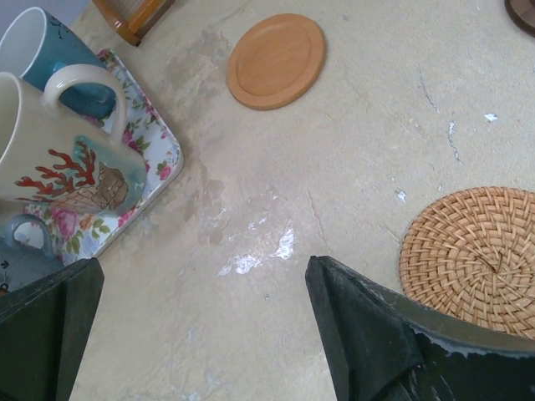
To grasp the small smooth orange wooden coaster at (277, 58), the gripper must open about 8.8 cm.
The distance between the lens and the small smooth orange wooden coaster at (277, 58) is 30.8 cm.
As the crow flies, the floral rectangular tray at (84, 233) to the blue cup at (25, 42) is 20.1 cm.
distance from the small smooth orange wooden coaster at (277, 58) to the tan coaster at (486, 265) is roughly 21.8 cm
